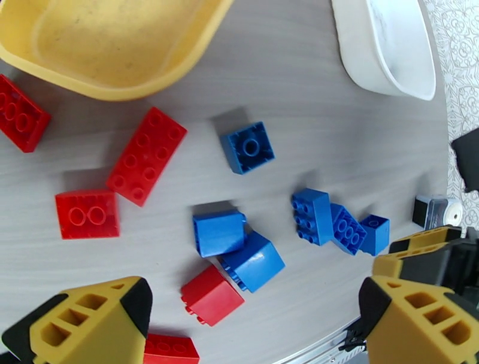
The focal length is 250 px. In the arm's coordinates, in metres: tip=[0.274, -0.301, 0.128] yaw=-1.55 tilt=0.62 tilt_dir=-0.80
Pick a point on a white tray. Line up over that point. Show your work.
White tray: pixel (393, 54)
Where the gripper would land: (181, 226)
Error right in the picture ≈ 0.298 m
Error up in the picture ≈ 0.218 m
Picture right, in the arm's axes = (cos(yaw), sin(yaw)) = (cos(-1.55), sin(-1.55)) = (0.021, -1.000)
Picture up, in the arm's axes = (-sin(yaw), cos(yaw)) = (1.000, 0.021)
Move = error right × picture right + error up × picture up = 0.298 × (0.021, -1.000) + 0.218 × (1.000, 0.021) = (0.224, -0.293) m
New position = tip + move = (0.274, -0.301) + (0.224, -0.293) = (0.498, -0.594) m
Distance to move = √(0.224² + (-0.293)²) = 0.369 m
Already lined up (within 0.02 m)? 0.369 ≥ 0.02, so no
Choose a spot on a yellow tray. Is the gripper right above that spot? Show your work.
Yellow tray: pixel (105, 49)
Where the gripper would land: (181, 226)
Error right in the picture ≈ -0.066 m
Error up in the picture ≈ 0.139 m
Picture right, in the arm's axes = (cos(yaw), sin(yaw)) = (cos(-1.55), sin(-1.55)) = (0.021, -1.000)
Picture up, in the arm's axes = (-sin(yaw), cos(yaw)) = (1.000, 0.021)
Move = error right × picture right + error up × picture up = -0.066 × (0.021, -1.000) + 0.139 × (1.000, 0.021) = (0.138, 0.069) m
New position = tip + move = (0.274, -0.301) + (0.138, 0.069) = (0.412, -0.232) m
Distance to move = √(0.138² + 0.069²) = 0.154 m
Lined up (within 0.02 m)? 0.154 ≥ 0.02, so no
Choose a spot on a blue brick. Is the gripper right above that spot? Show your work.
Blue brick: pixel (246, 146)
Where the gripper would land: (181, 226)
Error right in the picture ≈ 0.050 m
Error up in the picture ≈ 0.063 m
Picture right, in the arm's axes = (cos(yaw), sin(yaw)) = (cos(-1.55), sin(-1.55)) = (0.021, -1.000)
Picture up, in the arm's axes = (-sin(yaw), cos(yaw)) = (1.000, 0.021)
Move = error right × picture right + error up × picture up = 0.050 × (0.021, -1.000) + 0.063 × (1.000, 0.021) = (0.064, -0.049) m
New position = tip + move = (0.274, -0.301) + (0.064, -0.049) = (0.338, -0.350) m
Distance to move = √(0.064² + (-0.049)²) = 0.081 m
Lined up (within 0.02 m)? 0.081 ≥ 0.02, so no
